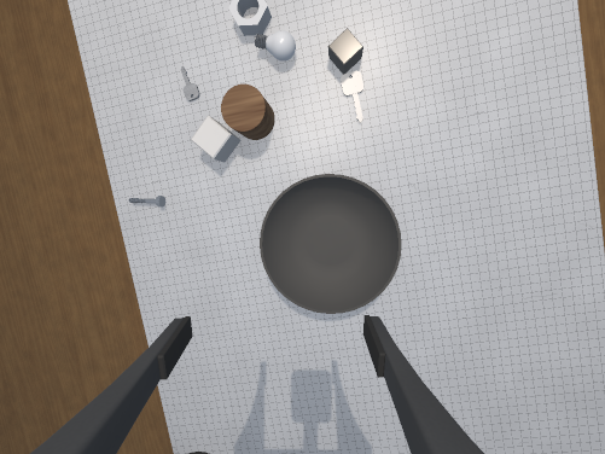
[request] How far does the cylinder @ (248, 111) lie from the point of view of this shot in centimeters?
[reply] Depth: 29.8 centimeters.
[request] How far does the cube @ (215, 139) lie from the point of view of this shot in centimeters?
[reply] Depth: 31.6 centimeters.
[request] How far does the bulb @ (277, 45) lie from the point of view of this shot in centimeters?
[reply] Depth: 30.4 centimeters.
[request] How far does point (97, 315) lie from the point of view of this shot in centimeters?
[reply] Depth: 123.2 centimeters.
[request] How far does the key @ (353, 89) lie from the point of view of this shot in centimeters?
[reply] Depth: 32.2 centimeters.
[request] How far does the bolt @ (158, 201) lie from the point of view of this shot in centimeters?
[reply] Depth: 35.4 centimeters.
